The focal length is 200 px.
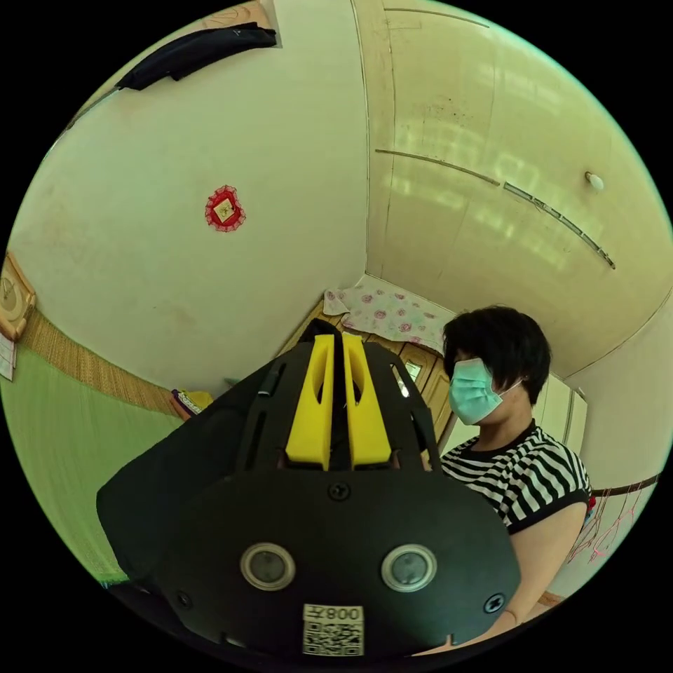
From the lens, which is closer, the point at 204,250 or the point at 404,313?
the point at 204,250

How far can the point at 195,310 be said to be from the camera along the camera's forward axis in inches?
57.25

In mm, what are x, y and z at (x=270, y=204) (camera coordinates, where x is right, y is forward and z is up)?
(-628, 1501, 1283)

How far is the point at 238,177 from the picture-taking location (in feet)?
3.573

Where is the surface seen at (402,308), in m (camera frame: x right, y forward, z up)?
(0.976, 2.887, 0.519)

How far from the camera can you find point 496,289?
245.1 cm

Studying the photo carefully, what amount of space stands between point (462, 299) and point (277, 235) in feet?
10.254

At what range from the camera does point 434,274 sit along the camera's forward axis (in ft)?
10.099

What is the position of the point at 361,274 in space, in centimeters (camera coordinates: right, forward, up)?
(50.5, 408.4, 147.3)

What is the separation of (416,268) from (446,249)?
72.8 centimetres

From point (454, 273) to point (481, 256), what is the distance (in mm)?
581

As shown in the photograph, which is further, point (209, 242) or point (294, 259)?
point (294, 259)

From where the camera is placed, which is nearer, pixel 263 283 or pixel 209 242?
pixel 209 242

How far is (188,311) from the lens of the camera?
4.552ft

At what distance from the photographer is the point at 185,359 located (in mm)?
1556

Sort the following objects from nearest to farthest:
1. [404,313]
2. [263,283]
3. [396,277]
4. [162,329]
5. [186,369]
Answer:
[162,329] → [186,369] → [263,283] → [404,313] → [396,277]

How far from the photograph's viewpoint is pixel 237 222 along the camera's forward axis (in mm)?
1355

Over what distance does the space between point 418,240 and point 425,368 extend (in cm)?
198.4

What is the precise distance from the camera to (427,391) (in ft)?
8.100

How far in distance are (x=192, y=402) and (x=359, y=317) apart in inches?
93.71

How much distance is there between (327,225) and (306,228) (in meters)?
0.406

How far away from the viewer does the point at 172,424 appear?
1088 millimetres

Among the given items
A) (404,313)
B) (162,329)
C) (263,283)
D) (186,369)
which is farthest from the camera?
(404,313)
